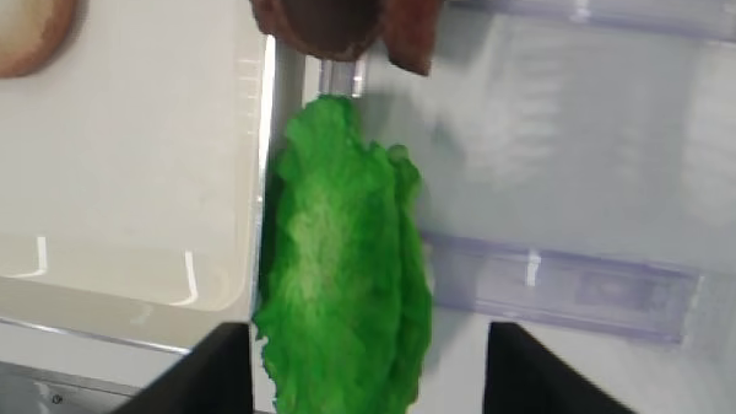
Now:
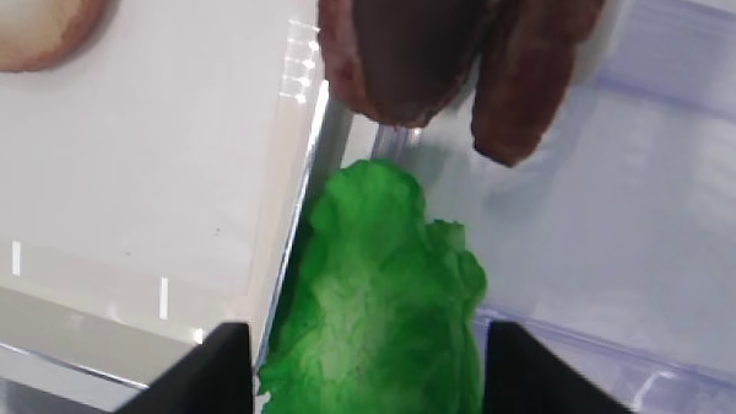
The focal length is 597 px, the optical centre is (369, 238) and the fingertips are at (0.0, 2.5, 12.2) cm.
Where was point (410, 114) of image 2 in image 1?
[338, 48]
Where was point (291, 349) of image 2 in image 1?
[277, 290]
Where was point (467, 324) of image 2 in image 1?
[404, 206]
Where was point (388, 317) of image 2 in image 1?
[343, 223]
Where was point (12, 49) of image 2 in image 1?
[1, 55]
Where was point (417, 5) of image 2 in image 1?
out of view
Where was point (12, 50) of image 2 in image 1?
[1, 56]
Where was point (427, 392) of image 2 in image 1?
[377, 270]
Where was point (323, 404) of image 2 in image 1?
[307, 324]
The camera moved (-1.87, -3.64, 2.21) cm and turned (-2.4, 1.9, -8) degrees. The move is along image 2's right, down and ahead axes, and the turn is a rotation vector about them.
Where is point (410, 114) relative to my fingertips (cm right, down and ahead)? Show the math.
Same point in image 1: (338, 48)
Lens distortion: small
Without the rotation = (338, 48) rotated by (2.4, -1.9, 8) degrees = (347, 16)
Disparity in y = 16 - 114 = -98 px
Pixels from centre = 16 - 238 = -222 px
Depth = (focal length · move down - pixels from centre · move ahead) / disparity = (597 · (-3.64) - (-222) · 2.21) / (-98) = (-2173.08 - (-490.62)) / (-98) = -1682.46 / (-98) = 17.2 cm
Right of the camera = (x - centre x) · depth / focal length = (410 - 369) · 17.2 / 597 = 1.2 cm
Down from the camera = (y - centre y) · depth / focal length = (114 - 238) · 17.2 / 597 = -3.6 cm
From the fingertips = (right, down, depth) - fingertips = (1.2, -3.6, 17.2) - (0.0, 2.5, 12.2) = (1.2, -6.1, 5.0) cm
Between the fingers? no
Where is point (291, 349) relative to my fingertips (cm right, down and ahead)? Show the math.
Same point in image 1: (277, 290)
Lens distortion: small
Without the rotation = (277, 290) rotated by (2.4, -1.9, 8) degrees = (252, 250)
Disparity in y = 250 - 349 = -99 px
Pixels from centre = 250 - 238 = 12 px
Depth = (focal length · move down - pixels from centre · move ahead) / disparity = (597 · (-3.64) - 12 · 2.21) / (-99) = (-2173.08 - 26.52) / (-99) = -2199.6 / (-99) = 22.2 cm
Right of the camera = (x - centre x) · depth / focal length = (291 - 369) · 22.2 / 597 = -2.9 cm
Down from the camera = (y - centre y) · depth / focal length = (349 - 238) · 22.2 / 597 = 4.1 cm
From the fingertips = (right, down, depth) - fingertips = (-2.9, 4.1, 22.2) - (0.0, 2.5, 12.2) = (-2.9, 1.6, 10.0) cm
Between the fingers? no
